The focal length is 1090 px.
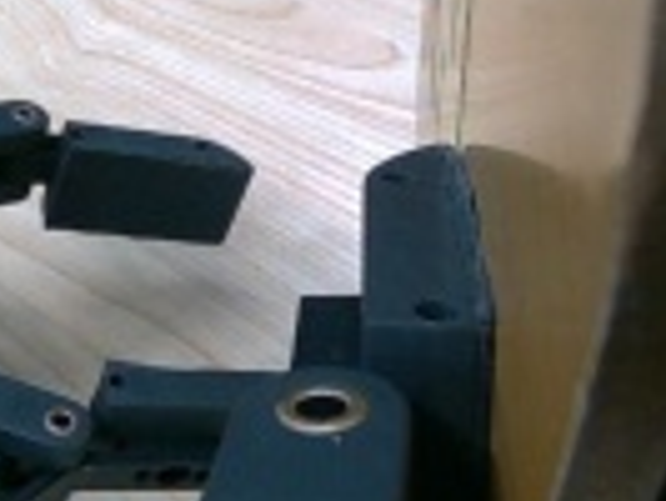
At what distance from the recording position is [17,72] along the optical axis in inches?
12.93

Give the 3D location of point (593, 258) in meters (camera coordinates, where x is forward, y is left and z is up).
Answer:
(0.049, -0.012, 0.000)

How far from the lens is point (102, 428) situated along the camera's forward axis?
0.570 ft

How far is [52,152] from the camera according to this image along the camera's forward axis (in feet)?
0.737

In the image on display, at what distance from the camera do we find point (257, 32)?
31.3 cm

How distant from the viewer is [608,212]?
0.046m

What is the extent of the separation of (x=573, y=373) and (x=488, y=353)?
0.031 metres

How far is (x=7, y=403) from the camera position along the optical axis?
6.59 inches

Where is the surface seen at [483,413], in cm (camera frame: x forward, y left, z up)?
(8.5, -1.2, -1.3)

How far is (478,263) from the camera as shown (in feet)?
0.303

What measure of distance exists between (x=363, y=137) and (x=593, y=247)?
225mm

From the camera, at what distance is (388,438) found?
0.072 metres

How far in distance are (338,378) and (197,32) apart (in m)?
0.255

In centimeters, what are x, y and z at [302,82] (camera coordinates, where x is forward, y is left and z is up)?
(29.2, 0.7, 4.5)

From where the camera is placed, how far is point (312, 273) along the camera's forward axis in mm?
247
